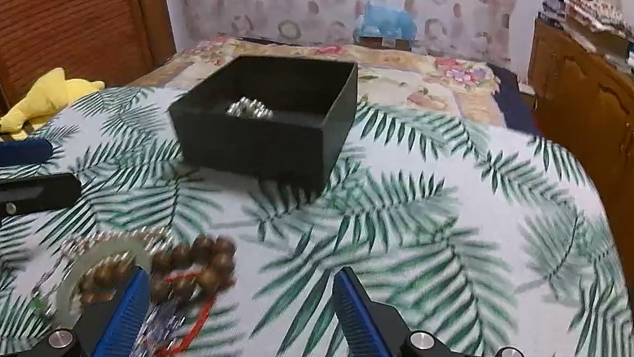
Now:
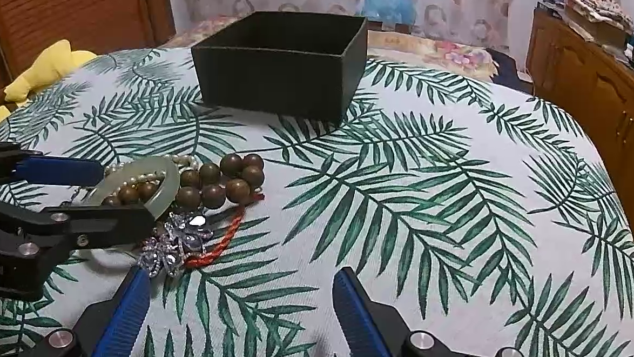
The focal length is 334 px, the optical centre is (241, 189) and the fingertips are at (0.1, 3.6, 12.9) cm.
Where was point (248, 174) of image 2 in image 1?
[217, 264]
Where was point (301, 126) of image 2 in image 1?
[282, 194]
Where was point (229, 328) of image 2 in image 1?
out of view
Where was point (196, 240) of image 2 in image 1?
[167, 328]
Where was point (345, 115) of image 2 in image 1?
[328, 180]
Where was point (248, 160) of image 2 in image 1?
[219, 246]
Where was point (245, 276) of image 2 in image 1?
out of view
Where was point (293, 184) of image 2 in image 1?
[266, 267]
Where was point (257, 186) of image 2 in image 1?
[228, 273]
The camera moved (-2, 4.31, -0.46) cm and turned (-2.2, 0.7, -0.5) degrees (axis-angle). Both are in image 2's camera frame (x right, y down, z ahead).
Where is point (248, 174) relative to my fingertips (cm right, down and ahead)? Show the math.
Match in image 1: (217, 264)
Lens distortion: small
With the camera's turn undone = (217, 264) rotated by (2.2, -0.7, 0.5) degrees = (213, 250)
Shift in y = 250 - 174 = 76 px
Pixels from centre = 250 - 189 = 61 px
Depth = (focal length * move down - pixels from centre * move ahead) / shift = (334 * 4.31 - 61 * (-0.46)) / 76 = (1439.54 - (-28.06)) / 76 = 1467.6 / 76 = 19.3 cm
Right of the camera = (x - centre x) * depth / focal length = (248 - 241) * 19.3 / 334 = 0.4 cm
Down from the camera = (y - centre y) * depth / focal length = (174 - 189) * 19.3 / 334 = -0.9 cm
Offset = (right, down, depth) - fingertips = (0.4, -0.9, 19.3) - (0.1, 3.6, 12.9) = (0.3, -4.5, 6.4) cm
Between the fingers? no
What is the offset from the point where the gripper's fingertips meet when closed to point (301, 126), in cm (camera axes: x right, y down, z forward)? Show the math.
Match in image 1: (282, 194)
Lens distortion: small
With the camera's turn undone = (282, 194) rotated by (2.2, -0.7, 0.5) degrees = (278, 182)
Shift in y = 182 - 126 = 56 px
Pixels from centre = 182 - 189 = -7 px
Depth = (focal length * move down - pixels from centre * move ahead) / shift = (334 * 4.31 - (-7) * (-0.46)) / 56 = (1439.54 - 3.22) / 56 = 1436.32 / 56 = 25.6 cm
Right of the camera: about 4.8 cm
Down from the camera: about -5.0 cm
Offset = (right, down, depth) - fingertips = (4.8, -5.0, 25.6) - (0.1, 3.6, 12.9) = (4.7, -8.6, 12.7) cm
Between the fingers? no
